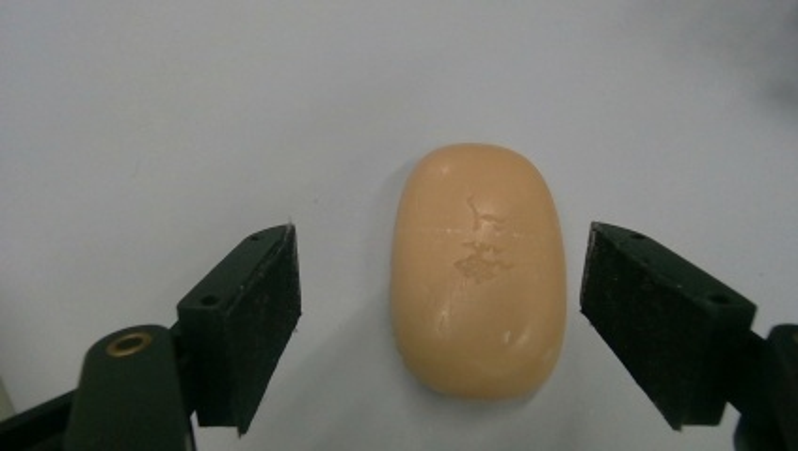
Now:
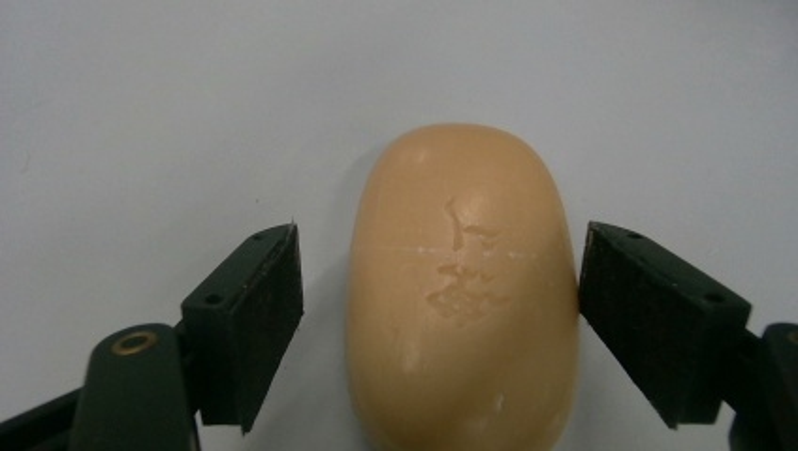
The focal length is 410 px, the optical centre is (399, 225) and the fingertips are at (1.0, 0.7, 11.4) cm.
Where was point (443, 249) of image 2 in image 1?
[466, 230]
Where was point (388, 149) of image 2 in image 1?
[421, 161]
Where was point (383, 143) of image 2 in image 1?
[415, 158]
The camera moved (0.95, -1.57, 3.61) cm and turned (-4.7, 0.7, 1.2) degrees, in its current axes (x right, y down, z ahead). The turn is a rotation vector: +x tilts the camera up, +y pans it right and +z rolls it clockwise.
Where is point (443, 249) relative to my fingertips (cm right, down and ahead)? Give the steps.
Same point in image 1: (466, 230)
Lens distortion: small
Without the rotation = (466, 230) rotated by (4.7, -0.7, -1.2) degrees = (461, 195)
Parallax in y = 195 − 249 = -54 px
Pixels from centre = 195 − 225 = -30 px
Depth = (focal length × move down − pixels from centre × move ahead) / parallax = (410 × (-1.57) − (-30) × 3.61) / (-54) = (-643.7 − (-108.3)) / (-54) = -535.4 / (-54) = 9.9 cm
Right of the camera = (x − centre x) × depth / focal length = (443 − 399) × 9.9 / 410 = 1.1 cm
Down from the camera = (y − centre y) × depth / focal length = (249 − 225) × 9.9 / 410 = 0.6 cm
From the fingertips = (right, down, depth) − fingertips = (1.1, 0.6, 9.9) − (1.0, 0.7, 11.4) = (0.1, -0.1, -1.5) cm
Between the fingers? yes
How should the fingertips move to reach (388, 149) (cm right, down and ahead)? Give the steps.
Same point in image 1: (421, 161)
Lens distortion: small
Without the rotation = (421, 161) rotated by (4.7, -0.7, -1.2) degrees = (415, 126)
Parallax in x = 415 − 388 = 27 px
Pixels from centre = 415 − 399 = 16 px
Depth = (focal length × move right − pixels from centre × move ahead) / parallax = (410 × 0.95 − 16 × 3.61) / 27 = (389.5 − 57.76) / 27 = 331.74 / 27 = 12.3 cm
Right of the camera = (x − centre x) × depth / focal length = (388 − 399) × 12.3 / 410 = -0.3 cm
Down from the camera = (y − centre y) × depth / focal length = (149 − 225) × 12.3 / 410 = -2.3 cm
From the fingertips = (right, down, depth) − fingertips = (-0.3, -2.3, 12.3) − (1.0, 0.7, 11.4) = (-1.3, -3.0, 0.9) cm
Between the fingers? no
